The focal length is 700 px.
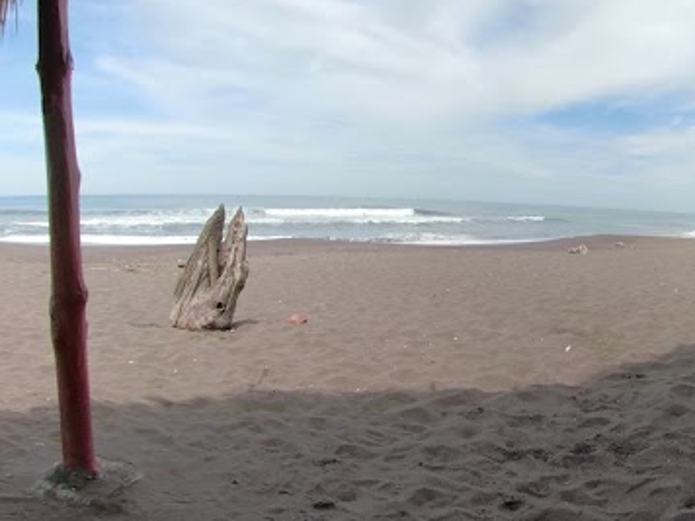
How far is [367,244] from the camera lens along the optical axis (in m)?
16.7

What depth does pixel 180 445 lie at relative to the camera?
372cm

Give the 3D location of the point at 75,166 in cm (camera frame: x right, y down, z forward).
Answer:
(-109, -38, 282)

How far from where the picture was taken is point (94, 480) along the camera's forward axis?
9.75 feet

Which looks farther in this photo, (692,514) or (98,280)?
(98,280)

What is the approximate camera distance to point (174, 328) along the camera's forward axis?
6547mm

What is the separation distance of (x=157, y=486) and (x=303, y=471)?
673mm

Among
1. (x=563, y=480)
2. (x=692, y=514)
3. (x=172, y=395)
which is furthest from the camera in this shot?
(x=172, y=395)

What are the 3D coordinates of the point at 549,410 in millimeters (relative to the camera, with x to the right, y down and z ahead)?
(1223, 903, 4210)

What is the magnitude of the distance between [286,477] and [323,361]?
210 centimetres

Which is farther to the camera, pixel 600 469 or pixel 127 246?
pixel 127 246

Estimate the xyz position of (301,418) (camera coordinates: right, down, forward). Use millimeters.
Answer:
(-265, 925, 4161)

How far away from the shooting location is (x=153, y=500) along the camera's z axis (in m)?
2.97

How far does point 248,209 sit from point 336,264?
24167mm

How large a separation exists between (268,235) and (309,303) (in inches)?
477

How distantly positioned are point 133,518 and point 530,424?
2.22m

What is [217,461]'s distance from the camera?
3.54m

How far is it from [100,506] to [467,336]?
4.01 m

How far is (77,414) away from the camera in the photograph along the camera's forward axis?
115 inches

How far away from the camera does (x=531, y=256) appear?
13.4 m

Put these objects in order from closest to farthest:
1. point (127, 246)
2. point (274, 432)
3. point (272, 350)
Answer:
point (274, 432)
point (272, 350)
point (127, 246)

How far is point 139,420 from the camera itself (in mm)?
4125
